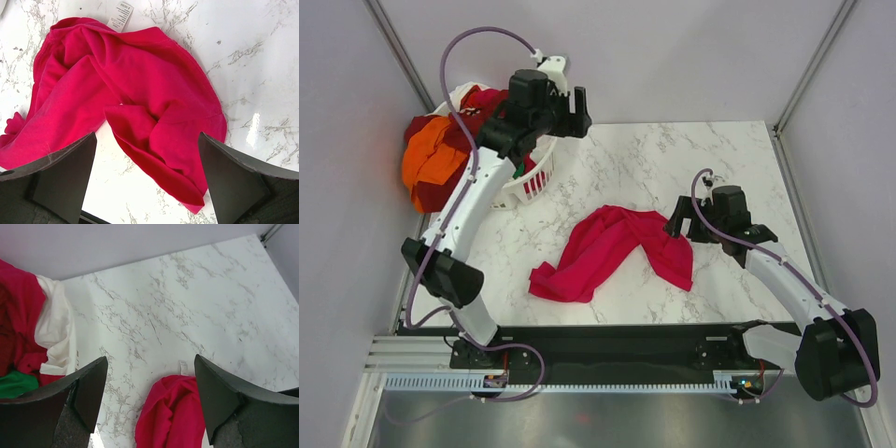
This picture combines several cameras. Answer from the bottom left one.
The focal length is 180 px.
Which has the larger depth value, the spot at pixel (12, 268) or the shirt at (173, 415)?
the shirt at (173, 415)
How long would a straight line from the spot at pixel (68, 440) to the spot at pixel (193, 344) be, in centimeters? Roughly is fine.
47 centimeters
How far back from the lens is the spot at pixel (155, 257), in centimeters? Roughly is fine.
59 centimeters
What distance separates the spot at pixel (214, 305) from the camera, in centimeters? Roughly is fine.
57 centimeters
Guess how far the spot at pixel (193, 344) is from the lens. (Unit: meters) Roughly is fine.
0.53 meters
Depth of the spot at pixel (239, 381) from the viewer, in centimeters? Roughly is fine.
9 centimeters
